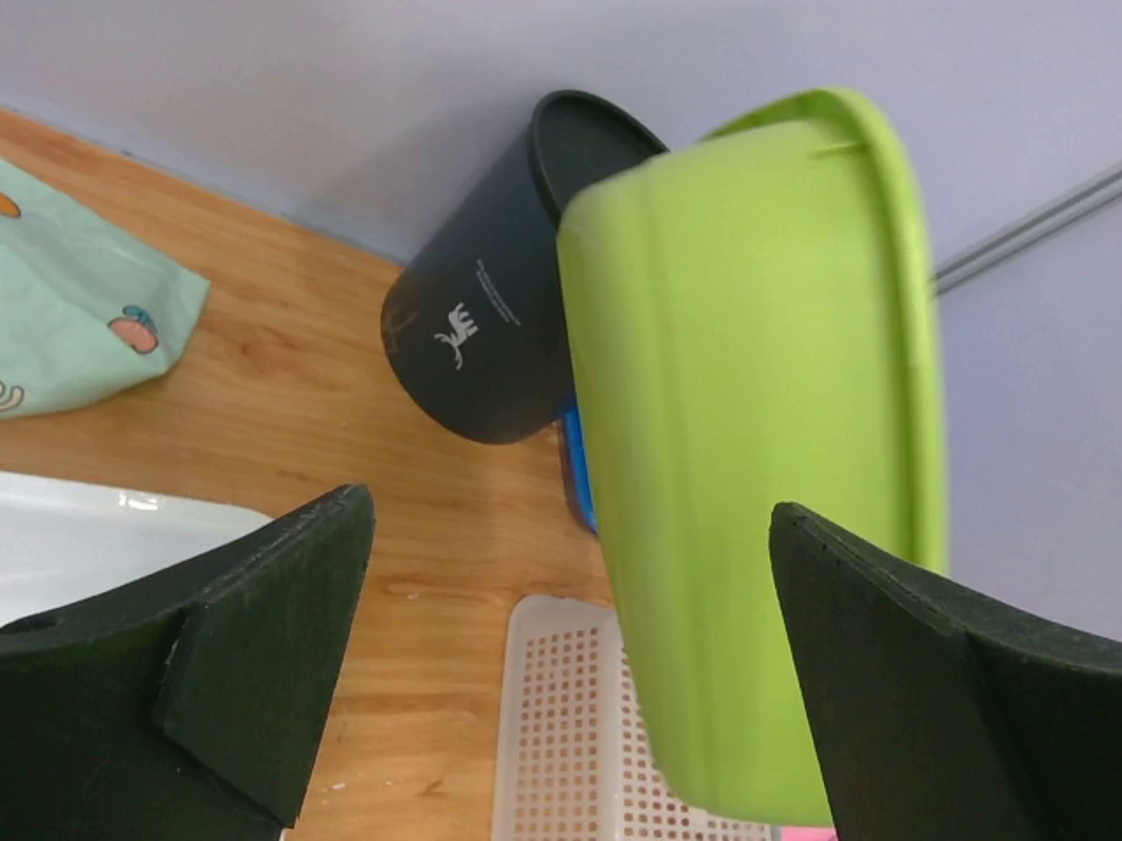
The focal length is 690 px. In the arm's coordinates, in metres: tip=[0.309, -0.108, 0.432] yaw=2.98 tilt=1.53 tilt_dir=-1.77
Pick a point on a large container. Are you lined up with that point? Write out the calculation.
Large container: at (745, 275)
Going straight down, the gripper lands at: (141, 768)
Gap right in the image ~ 0.035 m
Gap up in the image ~ 0.073 m
Image right, in the arm's axes = (cos(yaw), sin(yaw)) = (cos(2.98), sin(2.98)) = (-0.987, 0.161)
Image up, in the arm's axes = (-sin(yaw), cos(yaw)) = (-0.161, -0.987)
Move = gap right * image right + gap up * image up = 0.035 * (-0.987, 0.161) + 0.073 * (-0.161, -0.987) = (-0.046, -0.066) m
Target = tip + move = (0.309, -0.108) + (-0.046, -0.066) = (0.263, -0.174) m
Length of the move = sqrt((-0.046)**2 + (-0.066)**2) = 0.080 m
Lined up (within 0.02 m)? 0.080 >= 0.02, so no
